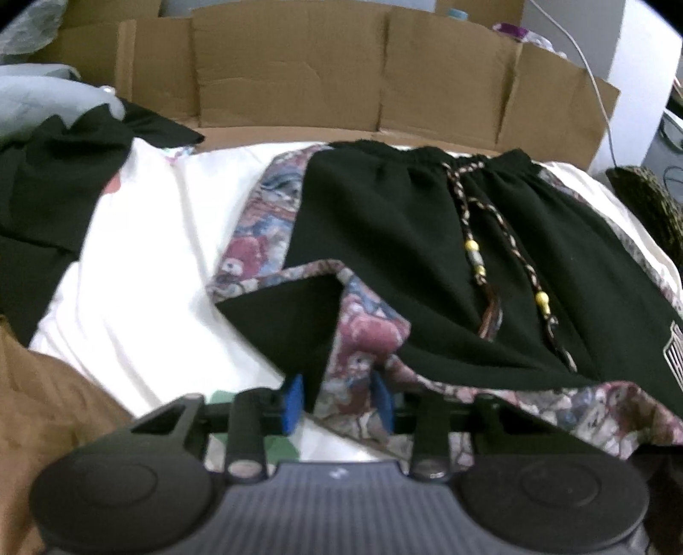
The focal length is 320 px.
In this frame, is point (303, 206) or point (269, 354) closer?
point (269, 354)

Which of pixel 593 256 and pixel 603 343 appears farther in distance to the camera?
pixel 593 256

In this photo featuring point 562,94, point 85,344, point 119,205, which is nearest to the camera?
point 85,344

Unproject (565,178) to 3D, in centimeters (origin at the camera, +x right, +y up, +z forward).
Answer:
(36.7, 20.2, 38.7)

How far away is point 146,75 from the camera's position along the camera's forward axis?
35.1 cm

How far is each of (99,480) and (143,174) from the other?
0.29 meters

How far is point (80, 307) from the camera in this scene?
16.3cm

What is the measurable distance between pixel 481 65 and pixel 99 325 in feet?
1.87

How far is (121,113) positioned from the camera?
278 millimetres

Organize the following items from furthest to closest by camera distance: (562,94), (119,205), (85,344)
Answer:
(562,94) > (119,205) > (85,344)

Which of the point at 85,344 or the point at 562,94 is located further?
the point at 562,94

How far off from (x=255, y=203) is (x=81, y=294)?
14.9 centimetres

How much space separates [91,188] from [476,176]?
36.5 cm

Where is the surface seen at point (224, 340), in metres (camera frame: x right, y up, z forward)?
(-0.067, -0.022, 0.174)

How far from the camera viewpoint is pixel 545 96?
14.15 inches

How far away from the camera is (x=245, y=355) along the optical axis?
0.17 m

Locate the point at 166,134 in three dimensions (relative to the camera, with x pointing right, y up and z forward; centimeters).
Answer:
(-24.0, 23.2, 34.3)

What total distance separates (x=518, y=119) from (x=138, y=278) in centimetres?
57.7

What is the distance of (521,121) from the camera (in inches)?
16.09

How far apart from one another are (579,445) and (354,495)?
5.7cm

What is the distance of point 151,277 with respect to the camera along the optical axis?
0.19 metres

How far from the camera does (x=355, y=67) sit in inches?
15.23

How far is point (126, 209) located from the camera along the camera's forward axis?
0.711 ft
